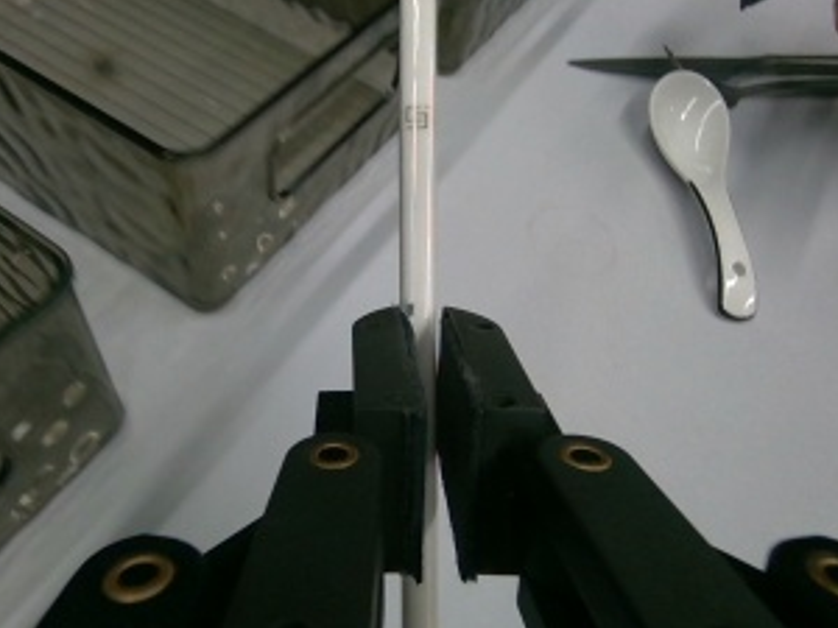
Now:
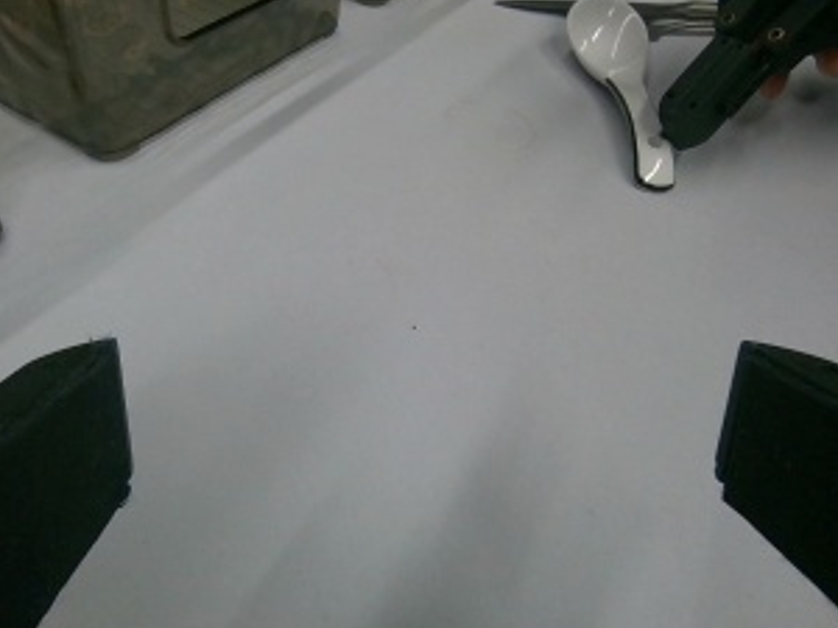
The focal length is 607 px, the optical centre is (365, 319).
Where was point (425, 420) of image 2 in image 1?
hidden
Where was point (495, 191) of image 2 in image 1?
[584, 329]
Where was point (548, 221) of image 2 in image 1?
[637, 367]
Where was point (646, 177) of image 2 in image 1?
[730, 309]
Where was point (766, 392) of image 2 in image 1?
on the gripper
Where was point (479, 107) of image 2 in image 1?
[562, 216]
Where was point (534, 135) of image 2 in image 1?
[618, 251]
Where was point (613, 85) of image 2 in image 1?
[696, 190]
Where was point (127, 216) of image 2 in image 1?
[238, 383]
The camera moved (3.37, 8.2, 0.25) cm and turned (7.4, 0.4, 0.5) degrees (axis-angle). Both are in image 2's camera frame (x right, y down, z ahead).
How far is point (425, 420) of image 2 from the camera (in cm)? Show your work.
Match in image 1: hidden, so can't triangulate
Estimated depth ≈ 16.2 cm
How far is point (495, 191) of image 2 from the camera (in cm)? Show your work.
Match in image 1: (584, 329)
Lens distortion: small
Corrected for the turn = (584, 329) rotated by (-7.4, -0.4, -0.5) degrees = (582, 406)
Parallax in y = 406 - 191 = 215 px
Pixels from centre = 406 - 319 = 87 px
Depth = (focal length * move down - pixels from centre * move ahead) / parallax = (607 * 8.2 - 87 * 0.25) / 215 = (4977.4 - 21.75) / 215 = 4955.65 / 215 = 23.0 cm
